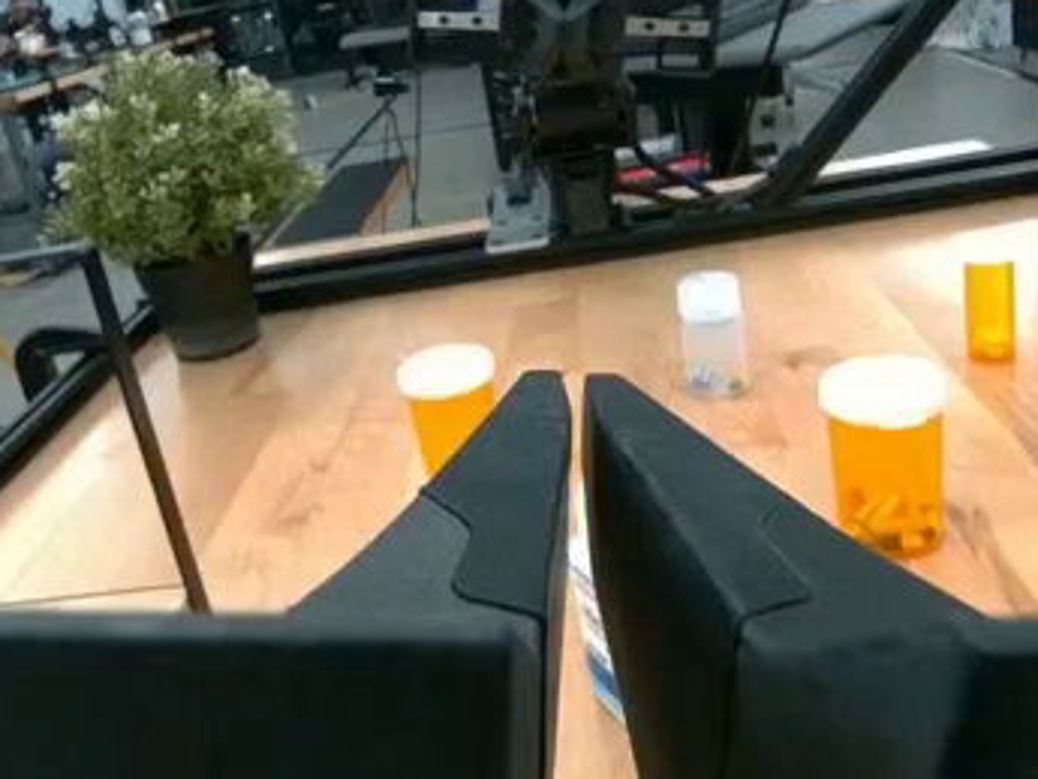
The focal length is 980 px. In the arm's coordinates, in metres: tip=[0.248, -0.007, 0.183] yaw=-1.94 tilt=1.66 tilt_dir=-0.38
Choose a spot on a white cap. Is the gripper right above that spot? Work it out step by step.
White cap: pixel (886, 389)
Spot straight below the gripper: below the image
Error right in the image ≈ 0.120 m
Error up in the image ≈ 0.235 m
Image right, in the arm's axes = (cos(yaw), sin(yaw)) = (cos(-1.94), sin(-1.94)) = (-0.361, -0.933)
Image up, in the arm's axes = (-sin(yaw), cos(yaw)) = (0.933, -0.361)
Move = error right * image right + error up * image up = 0.120 * (-0.361, -0.933) + 0.235 * (0.933, -0.361) = (0.176, -0.197) m
Target = tip + move = (0.248, -0.007) + (0.176, -0.197) = (0.424, -0.204) m
Length of the move = sqrt(0.176^2 + (-0.197)^2) = 0.264 m
Lined up (within 0.02 m)? 0.264 >= 0.02, so no
